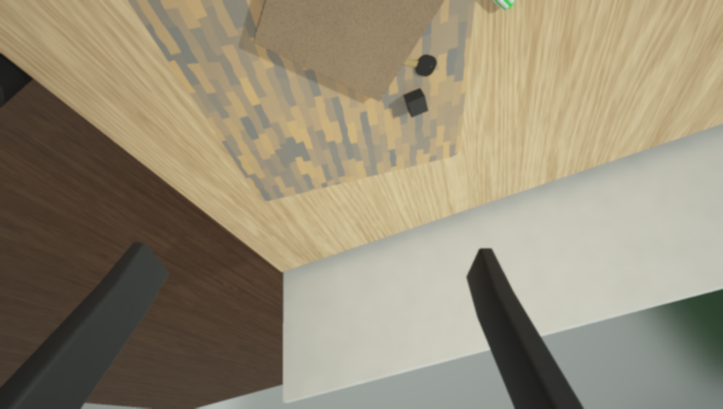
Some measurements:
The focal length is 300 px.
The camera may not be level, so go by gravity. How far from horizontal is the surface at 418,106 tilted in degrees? 1°
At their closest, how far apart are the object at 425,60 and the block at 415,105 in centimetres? 1.8 centimeters
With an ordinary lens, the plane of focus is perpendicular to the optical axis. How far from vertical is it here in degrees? 40°
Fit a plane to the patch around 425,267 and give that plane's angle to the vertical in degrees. 0°
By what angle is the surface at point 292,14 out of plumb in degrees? 90°
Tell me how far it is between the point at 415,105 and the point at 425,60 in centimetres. 5.9 centimeters
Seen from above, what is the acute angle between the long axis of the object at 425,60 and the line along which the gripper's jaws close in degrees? 16°
